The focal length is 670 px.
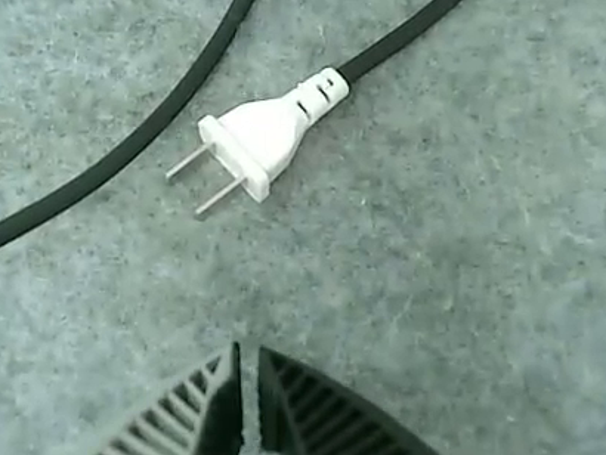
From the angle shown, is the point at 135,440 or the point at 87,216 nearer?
the point at 135,440

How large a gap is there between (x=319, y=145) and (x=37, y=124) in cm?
7.5

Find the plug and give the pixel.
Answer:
(252,145)

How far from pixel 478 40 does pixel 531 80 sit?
0.062 ft

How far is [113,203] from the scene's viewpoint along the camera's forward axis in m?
0.17

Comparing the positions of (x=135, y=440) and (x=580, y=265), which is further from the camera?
(x=580, y=265)

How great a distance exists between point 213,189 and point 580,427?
11.1cm

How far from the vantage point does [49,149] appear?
0.577ft

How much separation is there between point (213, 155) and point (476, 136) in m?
0.07

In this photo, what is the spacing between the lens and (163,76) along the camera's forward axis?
18.4 centimetres

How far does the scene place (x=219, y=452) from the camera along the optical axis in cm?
10.7

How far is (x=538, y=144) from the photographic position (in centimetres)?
18.5

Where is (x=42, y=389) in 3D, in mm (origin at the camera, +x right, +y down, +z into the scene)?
(-62, 39, 160)

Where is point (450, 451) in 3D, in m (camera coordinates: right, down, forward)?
(0.036, 0.055, 0.162)

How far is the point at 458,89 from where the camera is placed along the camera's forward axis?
188 millimetres

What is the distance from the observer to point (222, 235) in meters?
0.17

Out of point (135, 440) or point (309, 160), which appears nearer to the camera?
point (135, 440)

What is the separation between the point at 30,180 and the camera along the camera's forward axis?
173mm
